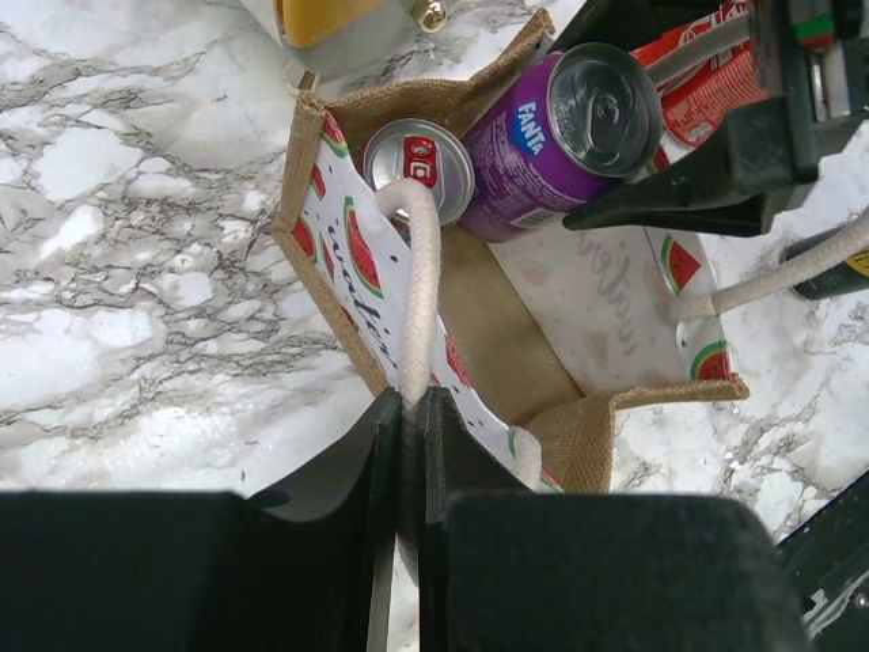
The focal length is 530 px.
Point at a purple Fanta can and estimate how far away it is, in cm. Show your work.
Position in the image: (577, 125)
Edges: (477, 183), (649, 79)
Span in the image = sqrt((649 - 477)^2 + (183 - 79)^2) = 201 px
Physical span ≈ 8.4 cm
Depth = focal length * physical span / span in the image = 530 * 8.4 / 201 = 22.1 cm
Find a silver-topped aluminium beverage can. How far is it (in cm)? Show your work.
Position in the image: (412, 148)
Edges: (372, 137), (470, 193)
Span in the image = sqrt((470 - 372)^2 + (193 - 137)^2) = 113 px
Physical span ≈ 5.0 cm
Depth = focal length * physical span / span in the image = 530 * 5.0 / 113 = 23.5 cm
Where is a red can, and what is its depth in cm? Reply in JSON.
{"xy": [698, 98], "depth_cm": 41.9}
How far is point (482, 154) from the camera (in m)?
0.244
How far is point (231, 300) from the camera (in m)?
0.331
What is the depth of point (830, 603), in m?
0.435
